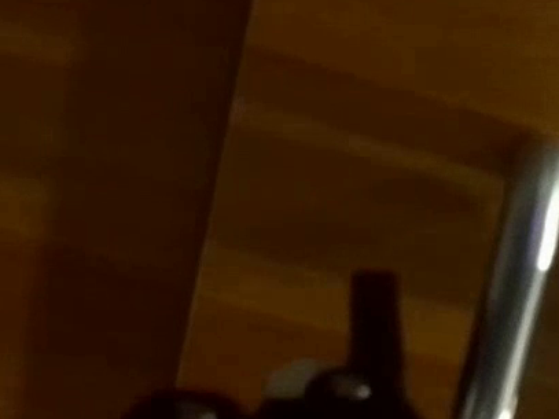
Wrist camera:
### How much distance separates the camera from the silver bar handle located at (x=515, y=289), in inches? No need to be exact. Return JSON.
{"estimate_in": 7}

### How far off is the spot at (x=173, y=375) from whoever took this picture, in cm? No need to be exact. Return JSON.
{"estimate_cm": 20}

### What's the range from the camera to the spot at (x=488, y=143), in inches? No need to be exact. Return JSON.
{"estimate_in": 7}

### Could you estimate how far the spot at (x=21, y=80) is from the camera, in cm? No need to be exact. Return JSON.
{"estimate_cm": 19}

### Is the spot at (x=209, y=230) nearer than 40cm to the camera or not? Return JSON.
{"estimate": true}

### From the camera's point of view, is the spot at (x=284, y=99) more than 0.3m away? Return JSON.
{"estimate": false}

